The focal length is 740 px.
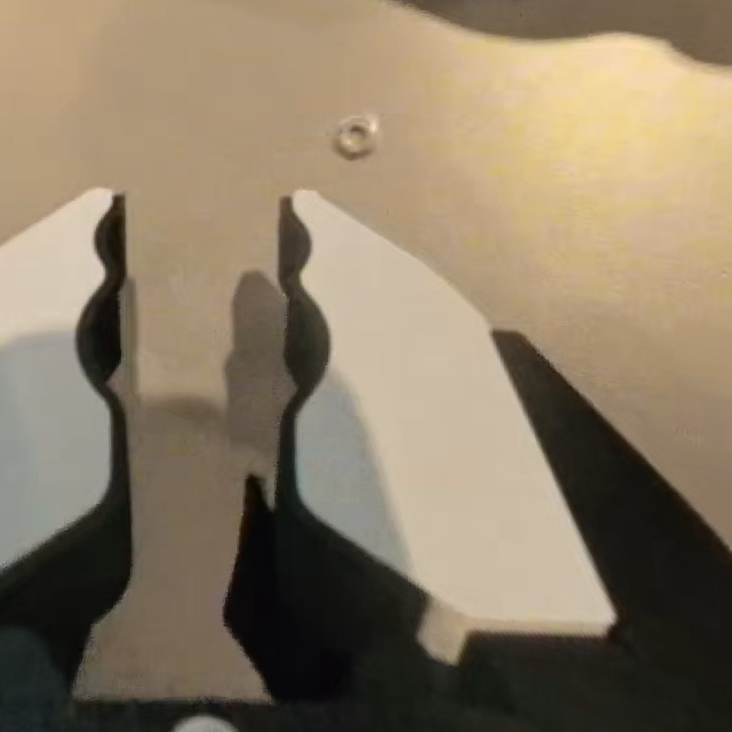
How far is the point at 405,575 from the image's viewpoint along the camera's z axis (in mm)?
72

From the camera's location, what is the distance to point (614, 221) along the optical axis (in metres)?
0.204

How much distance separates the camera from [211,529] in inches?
8.54

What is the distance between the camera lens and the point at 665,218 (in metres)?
0.203

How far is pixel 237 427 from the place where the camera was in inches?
8.38

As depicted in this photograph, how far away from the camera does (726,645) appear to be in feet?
0.241

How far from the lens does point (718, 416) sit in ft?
0.689

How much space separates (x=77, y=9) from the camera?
0.195 m
